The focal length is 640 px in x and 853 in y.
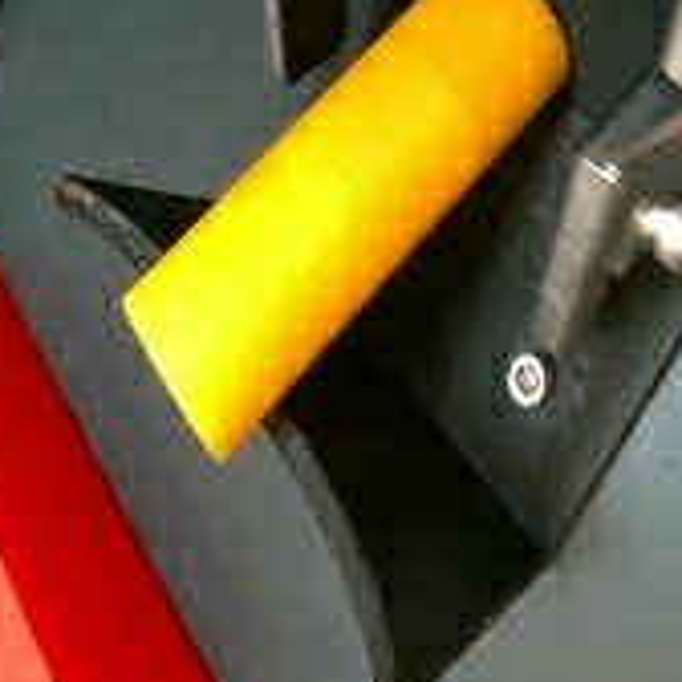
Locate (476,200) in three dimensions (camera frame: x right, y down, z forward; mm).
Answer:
(36, -28, 164)

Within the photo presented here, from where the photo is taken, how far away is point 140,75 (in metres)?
0.260

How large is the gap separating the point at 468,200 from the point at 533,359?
1.46 inches

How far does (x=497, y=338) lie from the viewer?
162mm

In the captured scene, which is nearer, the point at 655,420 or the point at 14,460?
the point at 655,420

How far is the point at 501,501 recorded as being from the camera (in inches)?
6.37

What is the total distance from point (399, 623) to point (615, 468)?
0.069 meters

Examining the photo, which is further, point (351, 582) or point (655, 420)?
point (655, 420)

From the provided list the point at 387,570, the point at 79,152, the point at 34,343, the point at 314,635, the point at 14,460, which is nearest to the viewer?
the point at 387,570

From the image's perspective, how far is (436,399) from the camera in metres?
0.173

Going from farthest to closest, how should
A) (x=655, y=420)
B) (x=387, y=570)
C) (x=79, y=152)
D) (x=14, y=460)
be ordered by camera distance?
(x=79, y=152) > (x=14, y=460) > (x=655, y=420) > (x=387, y=570)

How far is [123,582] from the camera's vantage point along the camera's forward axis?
24.9 centimetres

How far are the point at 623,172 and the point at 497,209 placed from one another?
59 millimetres

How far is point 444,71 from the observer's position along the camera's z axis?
0.131 m

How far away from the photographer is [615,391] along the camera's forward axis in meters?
0.144

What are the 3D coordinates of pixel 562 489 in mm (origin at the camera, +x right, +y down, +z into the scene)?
(54, 27, 152)

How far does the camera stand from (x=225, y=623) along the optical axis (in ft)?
0.773

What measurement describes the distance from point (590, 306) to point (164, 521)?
18.6cm

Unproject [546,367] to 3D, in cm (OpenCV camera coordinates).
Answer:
(5.0, 0.5, 15.2)

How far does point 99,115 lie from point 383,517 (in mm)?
211

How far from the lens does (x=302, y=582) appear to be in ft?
0.699

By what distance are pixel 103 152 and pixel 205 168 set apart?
66mm

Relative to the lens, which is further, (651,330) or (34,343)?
(34,343)
